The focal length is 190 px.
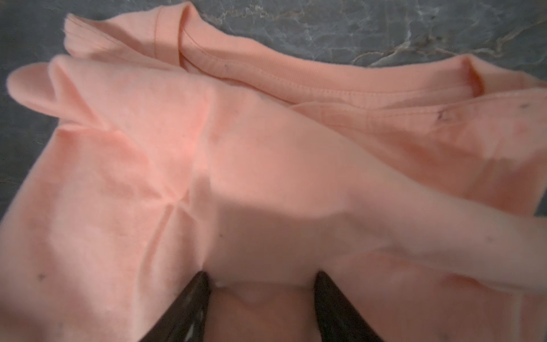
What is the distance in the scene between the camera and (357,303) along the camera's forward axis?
9.0cm

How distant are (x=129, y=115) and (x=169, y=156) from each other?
0.025m

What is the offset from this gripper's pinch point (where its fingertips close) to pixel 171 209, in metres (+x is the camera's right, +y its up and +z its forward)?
(-0.045, 0.033, 0.002)

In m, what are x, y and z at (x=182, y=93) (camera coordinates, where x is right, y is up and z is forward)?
(-0.037, 0.033, 0.088)

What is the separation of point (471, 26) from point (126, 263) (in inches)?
8.79

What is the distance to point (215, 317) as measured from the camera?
0.089 meters

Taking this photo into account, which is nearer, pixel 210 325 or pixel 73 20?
pixel 210 325

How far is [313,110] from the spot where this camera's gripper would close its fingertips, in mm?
90

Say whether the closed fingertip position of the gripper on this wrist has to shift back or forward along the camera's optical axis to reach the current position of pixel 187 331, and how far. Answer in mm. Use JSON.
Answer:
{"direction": "back", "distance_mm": 26}

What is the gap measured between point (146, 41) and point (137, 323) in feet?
0.488

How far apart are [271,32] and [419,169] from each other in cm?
11.4

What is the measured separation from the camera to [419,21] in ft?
0.372

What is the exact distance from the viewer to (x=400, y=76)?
111mm

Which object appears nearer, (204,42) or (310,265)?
(310,265)

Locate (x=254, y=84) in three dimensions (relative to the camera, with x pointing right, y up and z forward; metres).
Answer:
(-0.005, 0.050, 0.118)

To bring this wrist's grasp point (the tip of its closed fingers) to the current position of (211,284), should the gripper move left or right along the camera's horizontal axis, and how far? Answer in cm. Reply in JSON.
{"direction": "left", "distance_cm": 2.4}

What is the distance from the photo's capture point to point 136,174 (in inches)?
3.88

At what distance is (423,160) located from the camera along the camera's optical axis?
0.337 ft

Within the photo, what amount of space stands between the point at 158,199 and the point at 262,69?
0.092m

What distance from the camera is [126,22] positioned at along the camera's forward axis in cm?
12.5

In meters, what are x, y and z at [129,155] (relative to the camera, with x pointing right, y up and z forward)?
(-0.069, 0.008, 0.100)

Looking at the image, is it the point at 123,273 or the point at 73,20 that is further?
the point at 73,20

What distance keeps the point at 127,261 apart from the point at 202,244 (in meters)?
0.038

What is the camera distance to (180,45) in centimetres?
12.3

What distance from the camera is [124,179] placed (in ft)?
0.323
